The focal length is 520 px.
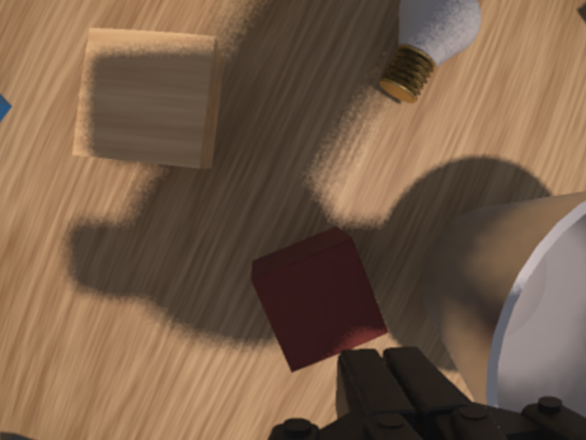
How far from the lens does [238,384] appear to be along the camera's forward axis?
8.43 inches

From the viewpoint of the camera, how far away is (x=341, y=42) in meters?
0.202

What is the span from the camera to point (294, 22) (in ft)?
0.657

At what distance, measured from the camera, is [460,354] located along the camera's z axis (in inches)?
5.72

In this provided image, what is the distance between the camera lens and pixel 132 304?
20.8 centimetres

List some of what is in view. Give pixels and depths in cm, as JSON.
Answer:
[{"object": "cup", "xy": [584, 305], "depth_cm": 18.8}, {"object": "block", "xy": [149, 97], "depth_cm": 15.8}, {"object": "bulb", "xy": [430, 32], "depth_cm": 17.7}, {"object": "cube", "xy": [317, 298], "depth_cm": 17.4}]

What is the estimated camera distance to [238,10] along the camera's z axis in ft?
0.651

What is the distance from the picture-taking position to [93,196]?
0.663 ft

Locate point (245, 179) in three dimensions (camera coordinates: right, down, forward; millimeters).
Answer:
(-19, -16, 206)

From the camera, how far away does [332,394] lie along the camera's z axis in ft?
0.713
